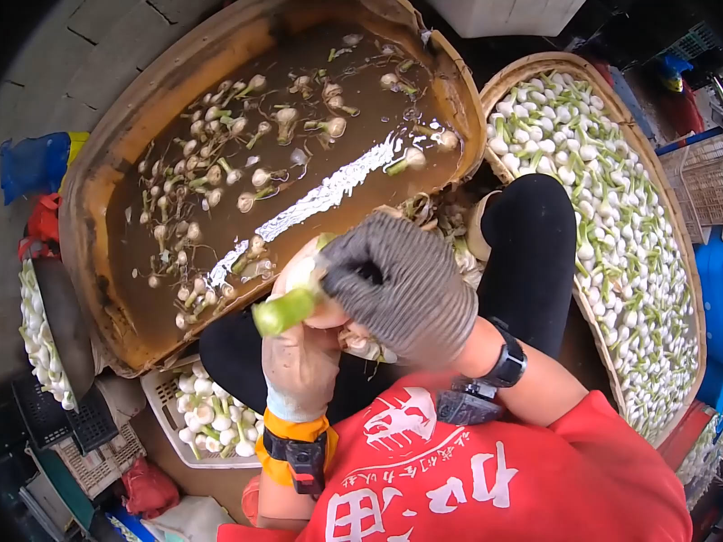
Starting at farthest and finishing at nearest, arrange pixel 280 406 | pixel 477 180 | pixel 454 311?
pixel 477 180 → pixel 280 406 → pixel 454 311

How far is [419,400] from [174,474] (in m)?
1.53

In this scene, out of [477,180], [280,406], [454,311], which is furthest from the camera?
[477,180]

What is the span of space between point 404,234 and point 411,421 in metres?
0.20

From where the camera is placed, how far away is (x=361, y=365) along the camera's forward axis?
453 millimetres

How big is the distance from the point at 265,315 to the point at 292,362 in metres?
0.07

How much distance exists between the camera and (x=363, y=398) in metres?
0.40

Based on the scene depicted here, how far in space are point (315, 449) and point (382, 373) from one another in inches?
9.40

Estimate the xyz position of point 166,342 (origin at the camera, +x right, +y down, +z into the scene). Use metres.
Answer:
(-0.562, 0.195, 0.638)

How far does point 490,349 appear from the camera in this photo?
0.20m

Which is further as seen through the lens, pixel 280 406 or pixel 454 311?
pixel 280 406

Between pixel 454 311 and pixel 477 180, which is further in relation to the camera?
pixel 477 180

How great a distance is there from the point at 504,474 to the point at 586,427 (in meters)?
0.10

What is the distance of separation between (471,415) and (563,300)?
0.803ft

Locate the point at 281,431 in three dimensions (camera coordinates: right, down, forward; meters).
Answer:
(-0.082, 0.160, 0.238)

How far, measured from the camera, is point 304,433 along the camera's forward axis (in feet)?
0.79

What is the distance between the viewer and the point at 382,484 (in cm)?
19.0

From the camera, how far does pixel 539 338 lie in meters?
0.33

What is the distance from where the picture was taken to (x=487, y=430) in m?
0.21

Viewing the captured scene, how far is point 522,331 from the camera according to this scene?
328 mm

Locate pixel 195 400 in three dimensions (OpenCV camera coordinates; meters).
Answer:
(-0.478, 0.359, 0.627)

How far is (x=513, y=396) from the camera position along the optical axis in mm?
222
